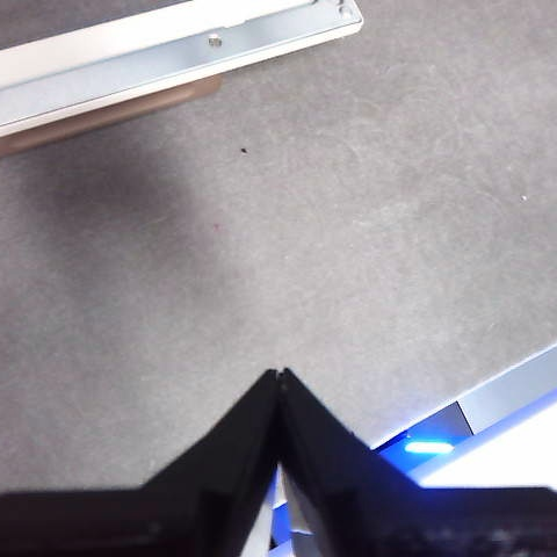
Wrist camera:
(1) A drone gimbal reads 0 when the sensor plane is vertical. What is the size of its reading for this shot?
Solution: 73 deg
